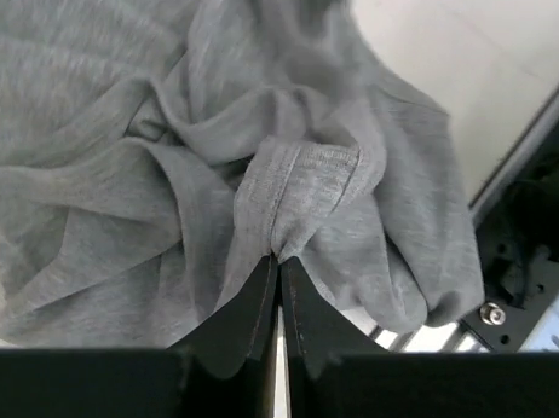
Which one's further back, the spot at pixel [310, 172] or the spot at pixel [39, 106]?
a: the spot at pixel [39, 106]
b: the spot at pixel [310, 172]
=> a
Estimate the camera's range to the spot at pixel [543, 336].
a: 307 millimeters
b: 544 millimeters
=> a
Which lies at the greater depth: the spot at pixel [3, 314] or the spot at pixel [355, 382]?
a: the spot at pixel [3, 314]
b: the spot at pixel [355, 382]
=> a
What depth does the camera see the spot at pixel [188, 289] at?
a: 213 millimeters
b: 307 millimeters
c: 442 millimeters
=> a
